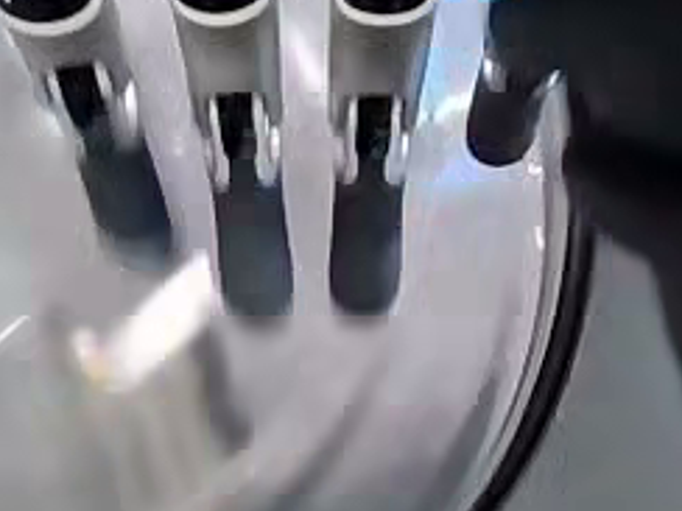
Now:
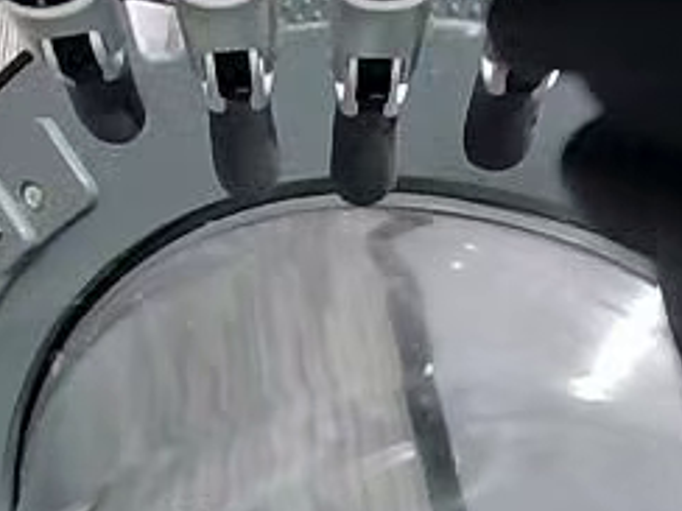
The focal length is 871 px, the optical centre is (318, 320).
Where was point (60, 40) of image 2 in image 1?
on the gripper
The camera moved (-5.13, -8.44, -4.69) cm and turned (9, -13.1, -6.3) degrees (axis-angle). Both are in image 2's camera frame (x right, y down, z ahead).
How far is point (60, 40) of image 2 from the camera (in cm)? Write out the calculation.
Match in image 1: it moves with the camera, so can't triangulate
Estimated depth ≈ 15.3 cm
